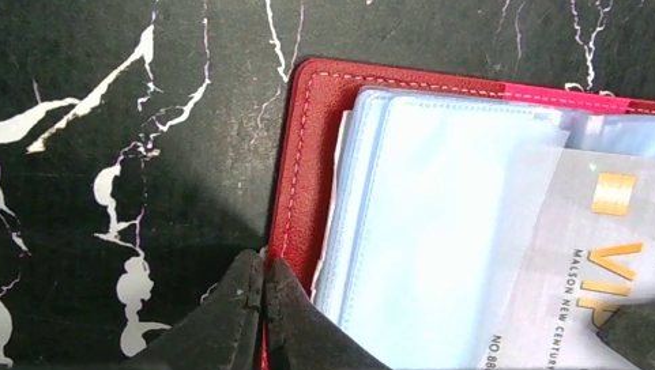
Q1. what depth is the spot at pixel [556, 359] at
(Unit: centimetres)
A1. 17.3 centimetres.

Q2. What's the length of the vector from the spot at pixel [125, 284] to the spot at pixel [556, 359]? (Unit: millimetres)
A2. 122 millimetres.

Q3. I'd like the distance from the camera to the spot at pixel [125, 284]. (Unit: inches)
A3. 5.4 inches.

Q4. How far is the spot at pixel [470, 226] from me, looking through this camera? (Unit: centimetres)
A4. 16.1 centimetres.

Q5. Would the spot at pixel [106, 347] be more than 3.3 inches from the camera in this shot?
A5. Yes.

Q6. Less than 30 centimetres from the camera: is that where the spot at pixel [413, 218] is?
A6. Yes.

